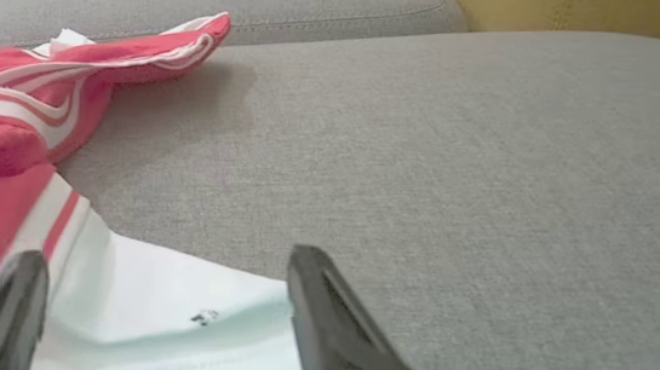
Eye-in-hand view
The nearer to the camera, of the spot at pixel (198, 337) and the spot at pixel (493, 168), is the spot at pixel (198, 337).
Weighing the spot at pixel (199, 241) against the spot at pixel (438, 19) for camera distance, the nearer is the spot at pixel (199, 241).
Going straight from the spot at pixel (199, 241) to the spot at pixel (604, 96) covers 9.4 in.
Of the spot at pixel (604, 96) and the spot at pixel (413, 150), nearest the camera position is the spot at pixel (413, 150).
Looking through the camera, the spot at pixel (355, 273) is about 8.5 in away.
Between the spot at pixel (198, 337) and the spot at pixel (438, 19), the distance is 19.9 in.
